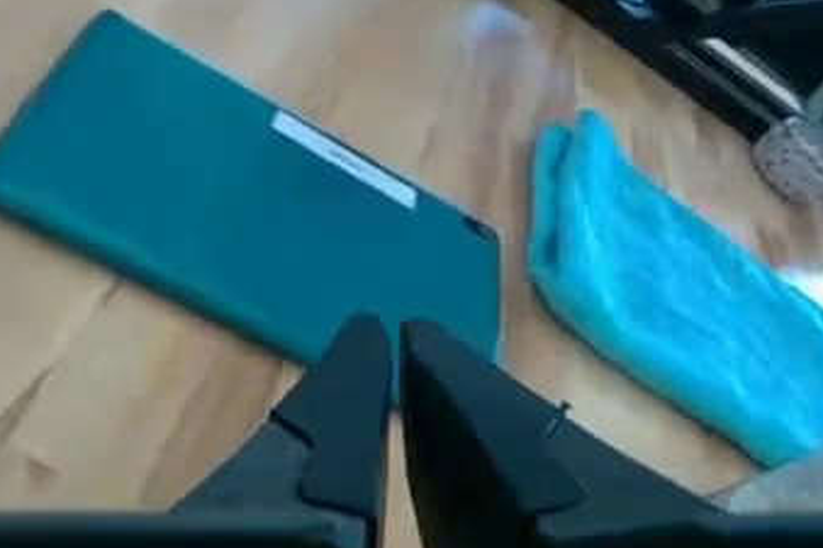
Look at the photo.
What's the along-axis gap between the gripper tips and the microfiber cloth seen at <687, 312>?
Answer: 9.7 inches
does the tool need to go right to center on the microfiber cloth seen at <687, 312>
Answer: yes
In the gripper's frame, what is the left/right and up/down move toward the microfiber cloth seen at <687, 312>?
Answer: 6.4 inches to the right / 4.6 inches down
